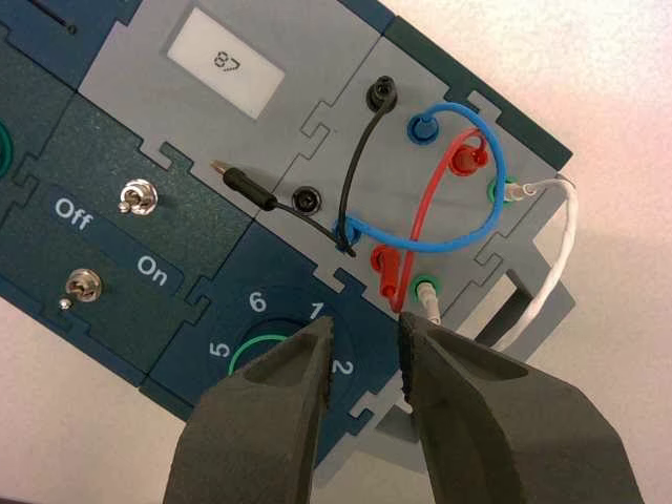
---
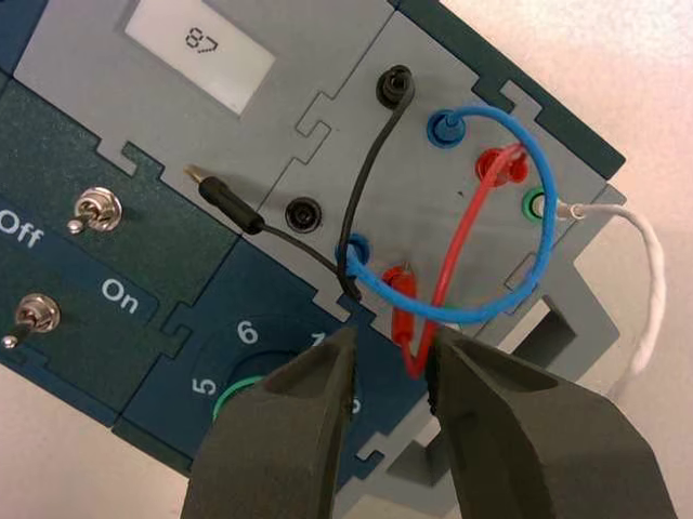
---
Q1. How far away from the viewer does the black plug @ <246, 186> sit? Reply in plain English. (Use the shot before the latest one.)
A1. The depth at the black plug @ <246, 186> is 18.7 cm.

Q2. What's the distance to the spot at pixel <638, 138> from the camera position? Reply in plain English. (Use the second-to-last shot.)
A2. The spot at pixel <638, 138> sits 27.7 cm from the camera.

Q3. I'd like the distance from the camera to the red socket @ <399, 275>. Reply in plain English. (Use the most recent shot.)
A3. From where the picture was taken, the red socket @ <399, 275> is about 17.8 cm away.

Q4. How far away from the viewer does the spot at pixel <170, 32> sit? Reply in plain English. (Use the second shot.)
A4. The camera sees the spot at pixel <170, 32> at a depth of 16.5 cm.

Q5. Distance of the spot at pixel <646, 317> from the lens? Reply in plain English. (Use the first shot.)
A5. The camera is separated from the spot at pixel <646, 317> by 29.9 cm.

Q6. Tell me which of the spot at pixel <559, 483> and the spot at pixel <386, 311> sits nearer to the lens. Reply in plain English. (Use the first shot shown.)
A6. Between the spot at pixel <559, 483> and the spot at pixel <386, 311>, the one more in the foreground is the spot at pixel <559, 483>.

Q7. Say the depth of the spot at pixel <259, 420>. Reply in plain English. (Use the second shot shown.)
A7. Relative to the camera, the spot at pixel <259, 420> sits at a depth of 7.8 cm.

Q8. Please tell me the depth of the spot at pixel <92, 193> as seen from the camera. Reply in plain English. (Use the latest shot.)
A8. The spot at pixel <92, 193> has a depth from the camera of 17.9 cm.

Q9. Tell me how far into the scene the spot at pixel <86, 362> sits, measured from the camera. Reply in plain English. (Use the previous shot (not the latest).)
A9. The spot at pixel <86, 362> is at a depth of 32.8 cm.

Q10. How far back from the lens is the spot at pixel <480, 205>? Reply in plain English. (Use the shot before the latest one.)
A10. The distance from the camera to the spot at pixel <480, 205> comes out to 20.4 cm.

